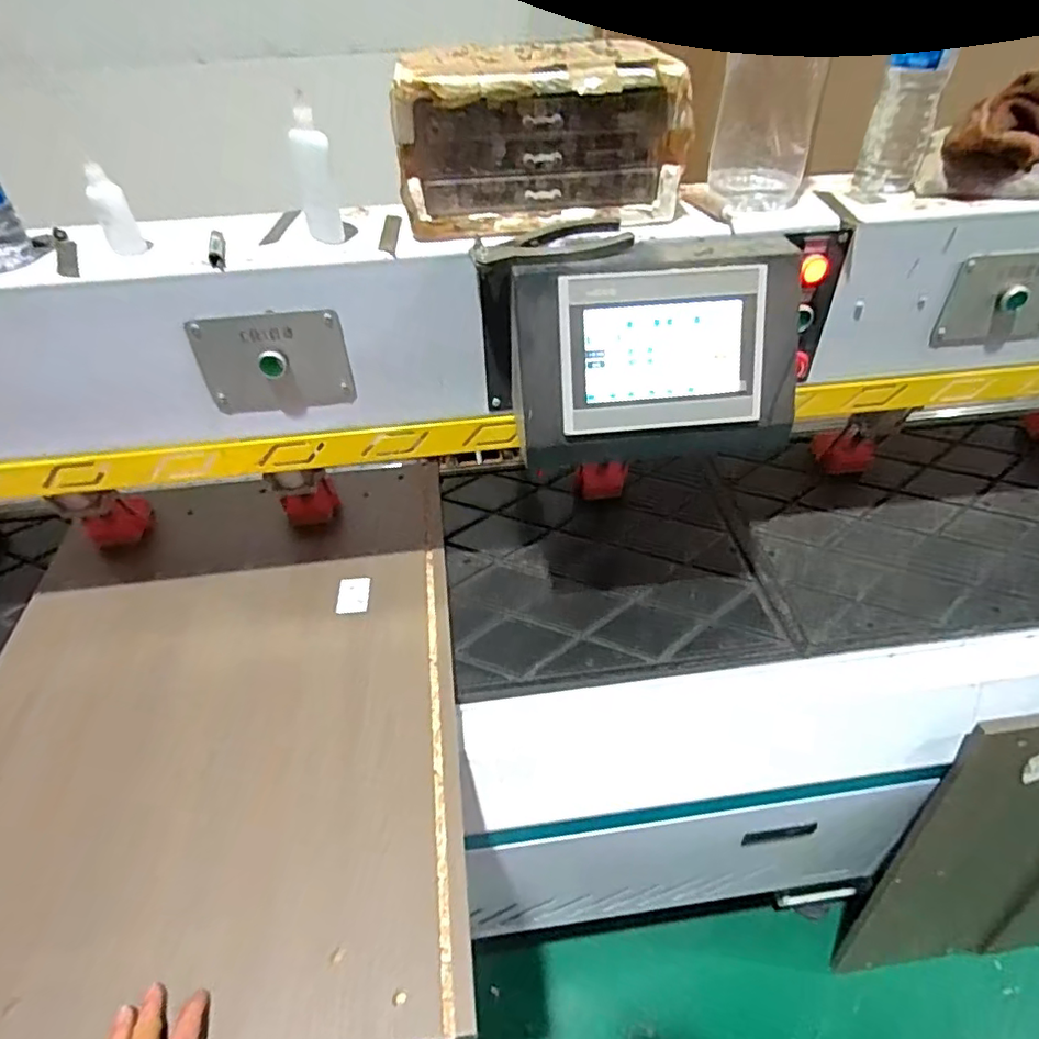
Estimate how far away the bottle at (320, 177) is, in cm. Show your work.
Edges: (297, 90), (328, 245)
Actual size ≈ 15.2 cm
Apparent size = √((328 − 297)² + (245 − 90)²) = 158 px
Focal length ≈ 650 px
Depth = focal length × actual size / apparent size = 650 × 15.2 / 158 = 62.5 cm
